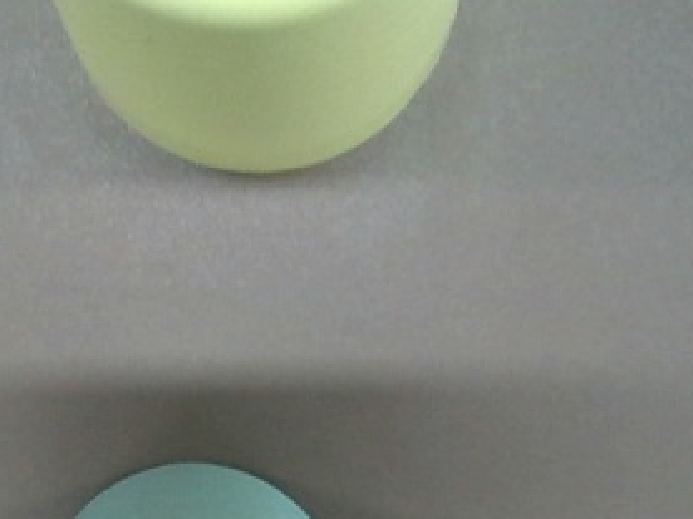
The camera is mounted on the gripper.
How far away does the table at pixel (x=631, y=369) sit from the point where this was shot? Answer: 0.194 m
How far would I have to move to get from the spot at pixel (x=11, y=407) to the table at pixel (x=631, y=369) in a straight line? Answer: 0.121 m
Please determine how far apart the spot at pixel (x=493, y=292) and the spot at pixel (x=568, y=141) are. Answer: 0.031 m
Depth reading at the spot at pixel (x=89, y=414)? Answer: 0.186 m
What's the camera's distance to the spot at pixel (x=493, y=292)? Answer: 0.192 m
